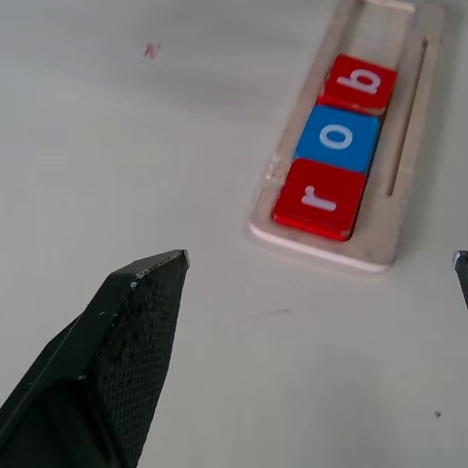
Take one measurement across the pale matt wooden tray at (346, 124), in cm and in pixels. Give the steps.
Real span ≈ 6.0 cm
Opposite edges: (291, 112), (420, 141)
Apparent span = sqrt((420 - 291)^2 + (141 - 112)^2) = 132 px
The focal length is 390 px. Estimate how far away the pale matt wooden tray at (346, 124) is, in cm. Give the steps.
Depth = focal length * real span / apparent span = 390 * 6.0 / 132 = 17.7 cm
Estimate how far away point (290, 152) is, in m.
0.167
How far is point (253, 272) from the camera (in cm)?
14.9
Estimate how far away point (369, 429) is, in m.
0.123
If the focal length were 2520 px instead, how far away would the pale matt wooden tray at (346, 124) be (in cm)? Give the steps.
Depth = focal length * real span / apparent span = 2520 * 6.0 / 132 = 114.5 cm
